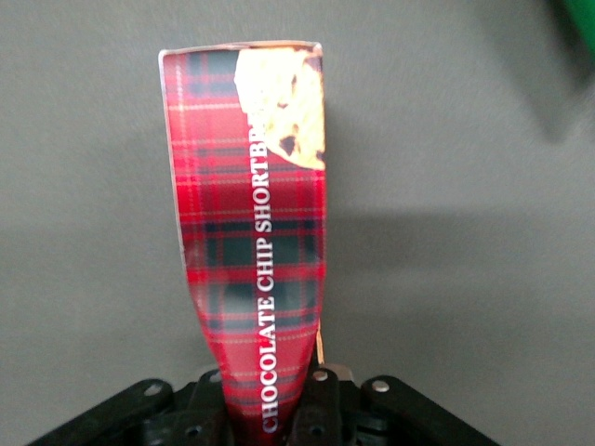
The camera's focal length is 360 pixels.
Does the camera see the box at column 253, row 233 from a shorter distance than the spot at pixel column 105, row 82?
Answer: Yes.
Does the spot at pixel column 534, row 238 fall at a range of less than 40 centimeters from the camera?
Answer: Yes.
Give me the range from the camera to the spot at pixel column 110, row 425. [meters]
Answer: Maybe 0.094 meters.
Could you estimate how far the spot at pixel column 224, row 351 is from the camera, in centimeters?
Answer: I'd say 9.4 centimeters.
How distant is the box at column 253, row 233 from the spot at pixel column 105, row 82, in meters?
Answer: About 0.138 meters, straight-line.
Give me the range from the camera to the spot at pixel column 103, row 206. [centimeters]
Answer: Depth: 18.4 centimeters.
